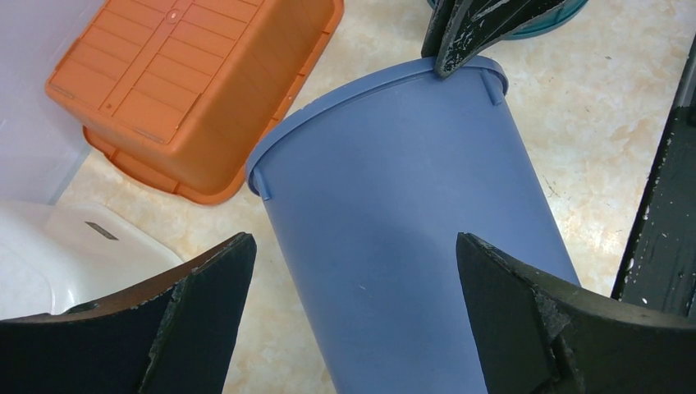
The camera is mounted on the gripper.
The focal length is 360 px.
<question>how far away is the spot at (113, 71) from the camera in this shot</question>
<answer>16.7in.</answer>
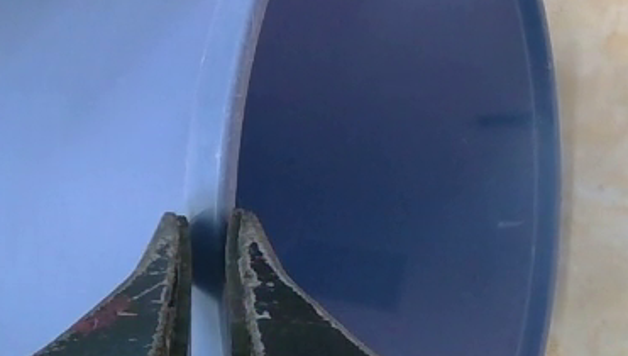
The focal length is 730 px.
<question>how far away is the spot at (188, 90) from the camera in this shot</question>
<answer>6.0in.</answer>
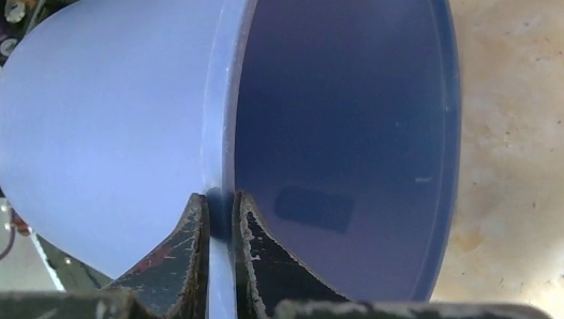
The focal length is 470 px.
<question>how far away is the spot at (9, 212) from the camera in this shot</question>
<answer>25.7in.</answer>
